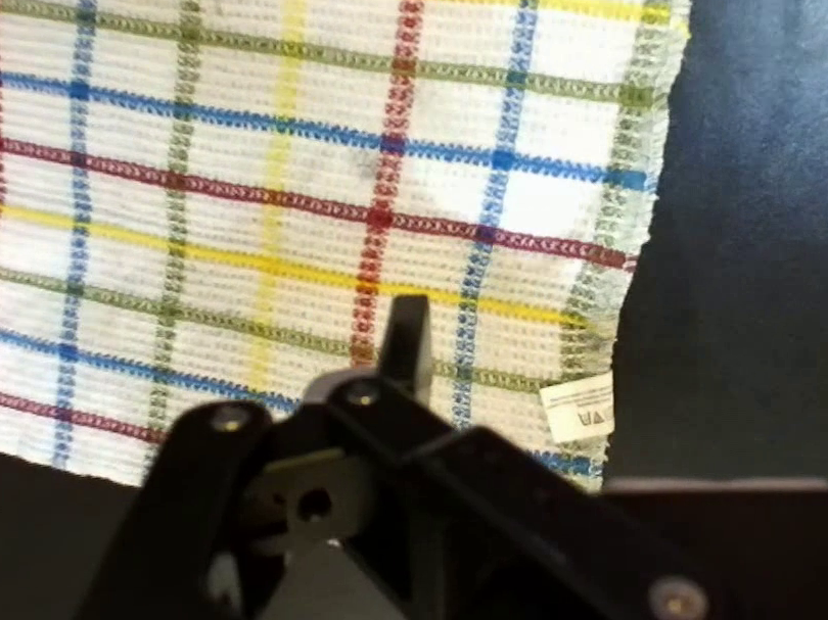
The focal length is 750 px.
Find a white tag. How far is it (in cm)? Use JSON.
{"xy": [581, 407], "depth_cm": 28.7}
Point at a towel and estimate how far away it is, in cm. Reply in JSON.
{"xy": [248, 149], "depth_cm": 29.6}
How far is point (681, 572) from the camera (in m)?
0.071
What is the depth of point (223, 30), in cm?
29.0
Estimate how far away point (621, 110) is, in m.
0.270
